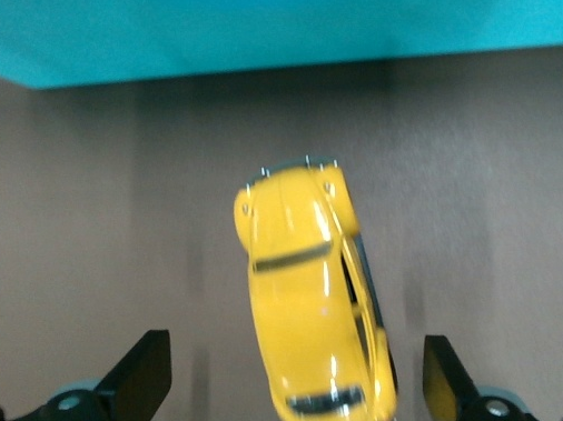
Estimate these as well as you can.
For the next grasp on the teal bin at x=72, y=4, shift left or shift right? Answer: Left, I think.
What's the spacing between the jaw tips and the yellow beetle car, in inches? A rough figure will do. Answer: 1 inch, roughly.
